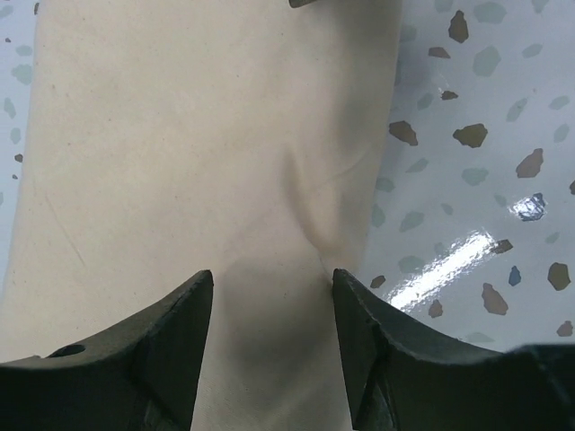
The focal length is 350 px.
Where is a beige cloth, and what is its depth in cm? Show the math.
Position in the image: (207, 134)
Endpoints: (22, 181), (367, 224)
Size in pixels = sqrt((367 - 22)**2 + (224 - 181)**2) = 348 px
Actual size ~ 18.1 cm
Depth = focal length * actual size / size in pixels = 350 * 18.1 / 348 = 18.2 cm
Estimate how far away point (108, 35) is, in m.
0.171
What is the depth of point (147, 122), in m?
0.171
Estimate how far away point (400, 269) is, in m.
0.217
